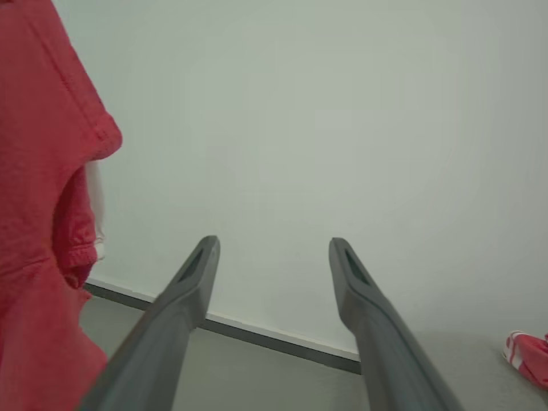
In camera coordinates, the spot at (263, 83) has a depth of 26.3 inches.
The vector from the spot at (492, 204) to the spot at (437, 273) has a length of 7.7 inches.
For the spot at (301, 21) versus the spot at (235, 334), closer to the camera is the spot at (301, 21).
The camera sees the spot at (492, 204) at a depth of 23.2 inches.
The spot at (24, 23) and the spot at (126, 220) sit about 30.1 inches from each other.
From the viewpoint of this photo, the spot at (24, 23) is 6.0 inches away.
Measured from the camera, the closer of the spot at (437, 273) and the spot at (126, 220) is the spot at (437, 273).
